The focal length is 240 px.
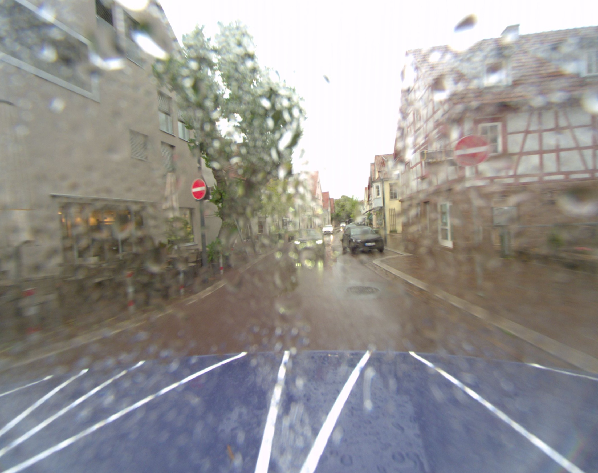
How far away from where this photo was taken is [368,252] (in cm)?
1432

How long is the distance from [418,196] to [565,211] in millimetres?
5982

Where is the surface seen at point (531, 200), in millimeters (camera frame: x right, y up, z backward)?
(8630, 1331, -9415)

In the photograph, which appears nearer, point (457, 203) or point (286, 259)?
point (457, 203)

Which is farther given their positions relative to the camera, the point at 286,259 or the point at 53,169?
the point at 286,259

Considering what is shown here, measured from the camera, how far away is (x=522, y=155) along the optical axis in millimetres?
9349

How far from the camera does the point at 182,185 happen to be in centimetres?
1464

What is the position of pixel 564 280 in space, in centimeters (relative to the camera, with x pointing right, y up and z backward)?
(659, -107, -640)

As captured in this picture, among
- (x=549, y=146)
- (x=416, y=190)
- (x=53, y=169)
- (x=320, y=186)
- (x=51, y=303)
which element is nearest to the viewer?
(x=51, y=303)

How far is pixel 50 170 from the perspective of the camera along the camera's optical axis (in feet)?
27.1

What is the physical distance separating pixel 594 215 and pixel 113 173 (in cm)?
1925

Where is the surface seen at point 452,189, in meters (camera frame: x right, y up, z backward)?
(6.29, 1.92, -10.22)

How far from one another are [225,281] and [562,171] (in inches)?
502

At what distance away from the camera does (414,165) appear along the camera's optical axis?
14.8 metres

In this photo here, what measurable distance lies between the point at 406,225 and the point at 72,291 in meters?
17.1

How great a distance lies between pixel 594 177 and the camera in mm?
9256

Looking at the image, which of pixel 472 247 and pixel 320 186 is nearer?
pixel 472 247

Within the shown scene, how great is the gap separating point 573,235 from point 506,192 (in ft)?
8.41

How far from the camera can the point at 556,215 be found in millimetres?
9403

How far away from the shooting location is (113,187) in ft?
34.4

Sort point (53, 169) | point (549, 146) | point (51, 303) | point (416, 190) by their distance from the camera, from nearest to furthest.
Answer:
point (51, 303) → point (53, 169) → point (549, 146) → point (416, 190)

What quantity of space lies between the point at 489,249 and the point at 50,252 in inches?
634

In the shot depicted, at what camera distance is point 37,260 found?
791cm
